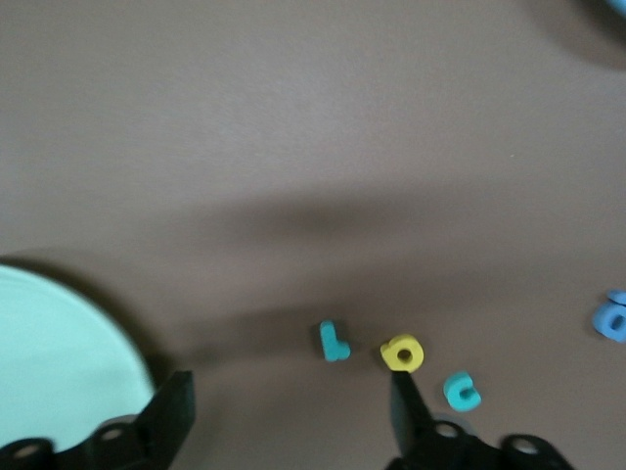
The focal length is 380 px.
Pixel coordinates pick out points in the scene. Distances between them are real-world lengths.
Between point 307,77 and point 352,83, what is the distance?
0.027m

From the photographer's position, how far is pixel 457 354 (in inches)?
10.27

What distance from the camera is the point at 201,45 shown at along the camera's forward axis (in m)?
0.214

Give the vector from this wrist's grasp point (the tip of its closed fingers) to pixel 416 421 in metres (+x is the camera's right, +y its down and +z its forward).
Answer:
(0.041, -0.006, -0.048)

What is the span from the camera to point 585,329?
0.263 metres

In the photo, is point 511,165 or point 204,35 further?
point 511,165

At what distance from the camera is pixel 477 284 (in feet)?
0.827

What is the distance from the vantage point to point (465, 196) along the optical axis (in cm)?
24.0

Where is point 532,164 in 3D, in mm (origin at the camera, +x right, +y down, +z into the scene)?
(138, -48, 239)

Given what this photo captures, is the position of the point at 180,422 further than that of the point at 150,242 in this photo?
No

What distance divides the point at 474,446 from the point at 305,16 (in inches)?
8.70

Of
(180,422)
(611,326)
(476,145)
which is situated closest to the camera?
(180,422)

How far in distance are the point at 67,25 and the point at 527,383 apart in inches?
14.50

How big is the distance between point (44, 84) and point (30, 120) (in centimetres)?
2.2

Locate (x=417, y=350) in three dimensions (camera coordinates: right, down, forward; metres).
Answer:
(0.067, 0.074, 0.251)

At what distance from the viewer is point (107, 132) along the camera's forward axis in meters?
0.220

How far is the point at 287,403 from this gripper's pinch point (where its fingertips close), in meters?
0.109

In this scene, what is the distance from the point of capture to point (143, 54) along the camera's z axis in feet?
0.700

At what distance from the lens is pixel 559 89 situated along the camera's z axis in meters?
0.232

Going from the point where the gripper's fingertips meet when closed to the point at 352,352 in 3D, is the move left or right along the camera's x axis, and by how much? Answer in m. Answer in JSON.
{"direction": "right", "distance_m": 0.035}

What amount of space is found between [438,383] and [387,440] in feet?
0.182

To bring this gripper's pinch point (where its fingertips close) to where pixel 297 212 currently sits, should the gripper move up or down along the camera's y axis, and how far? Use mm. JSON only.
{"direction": "up", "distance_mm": 79}

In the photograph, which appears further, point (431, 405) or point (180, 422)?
point (431, 405)

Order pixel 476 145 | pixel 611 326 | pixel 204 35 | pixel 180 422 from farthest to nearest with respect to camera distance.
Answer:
pixel 611 326 > pixel 476 145 > pixel 204 35 > pixel 180 422

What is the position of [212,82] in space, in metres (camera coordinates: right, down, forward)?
(-0.060, -0.091, 0.218)

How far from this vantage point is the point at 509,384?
26.8 centimetres

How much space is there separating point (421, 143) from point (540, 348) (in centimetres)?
16.7
